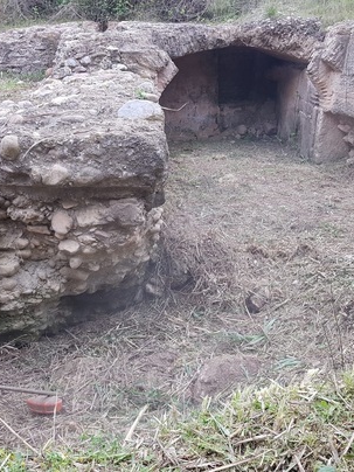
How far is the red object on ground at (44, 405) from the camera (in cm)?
362.9
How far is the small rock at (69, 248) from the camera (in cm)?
402.7
